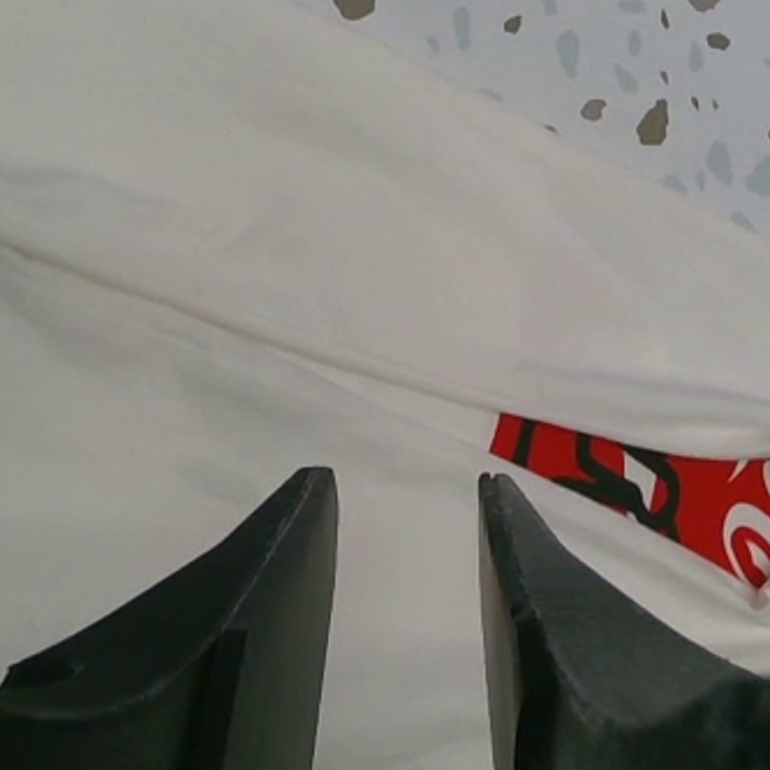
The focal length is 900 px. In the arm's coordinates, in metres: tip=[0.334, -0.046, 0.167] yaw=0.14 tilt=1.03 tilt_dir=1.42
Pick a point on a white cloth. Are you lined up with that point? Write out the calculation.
White cloth: at (169, 248)
Spot straight below the gripper: (206, 469)
Offset right in the image ≈ -0.014 m
Offset up in the image ≈ 0.071 m
Image right, in the arm's axes = (cos(yaw), sin(yaw)) = (cos(0.14), sin(0.14)) = (0.990, 0.140)
Image up, in the arm's axes = (-sin(yaw), cos(yaw)) = (-0.140, 0.990)
Move = offset right · image right + offset up · image up = -0.014 · (0.990, 0.140) + 0.071 · (-0.140, 0.990) = (-0.024, 0.068) m
Target = tip + move = (0.334, -0.046) + (-0.024, 0.068) = (0.310, 0.022) m
Distance to move = √((-0.024)² + 0.068²) = 0.072 m
Lined up (within 0.02 m)? 0.072 ≥ 0.02, so no
